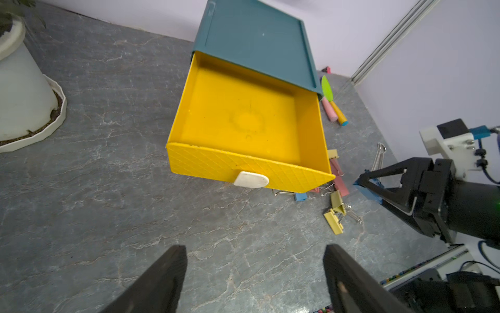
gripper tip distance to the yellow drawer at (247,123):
191 millimetres
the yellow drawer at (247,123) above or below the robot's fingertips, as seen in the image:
above
